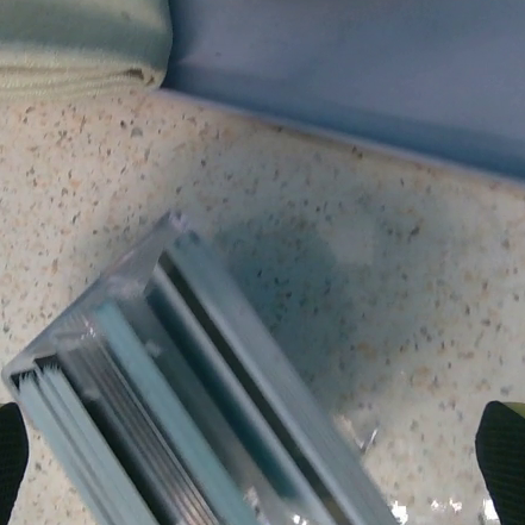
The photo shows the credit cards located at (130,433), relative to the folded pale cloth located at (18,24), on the right.
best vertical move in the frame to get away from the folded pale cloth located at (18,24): down
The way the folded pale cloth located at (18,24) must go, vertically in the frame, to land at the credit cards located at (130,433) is down.
